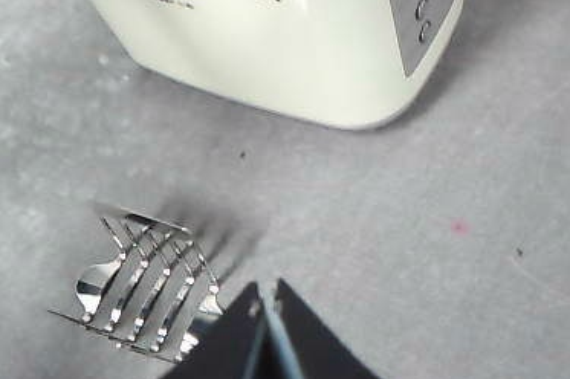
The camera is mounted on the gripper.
side offset the rack at 141,283 (inches; positive means right) = -3.3
tool tip to the rack at 141,283 along axis (inches) = 11.5
